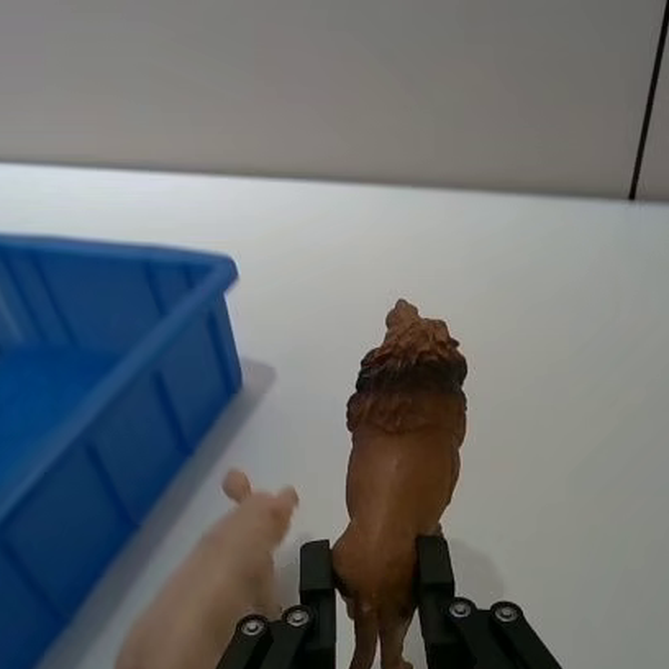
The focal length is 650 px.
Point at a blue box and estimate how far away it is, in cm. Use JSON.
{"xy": [187, 386], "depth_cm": 30.1}
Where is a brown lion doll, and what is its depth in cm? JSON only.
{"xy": [402, 443], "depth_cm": 16.5}
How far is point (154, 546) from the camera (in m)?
0.276
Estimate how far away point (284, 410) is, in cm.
33.8
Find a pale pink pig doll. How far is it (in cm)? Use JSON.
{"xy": [204, 607], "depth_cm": 19.5}
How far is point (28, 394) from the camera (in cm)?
36.1
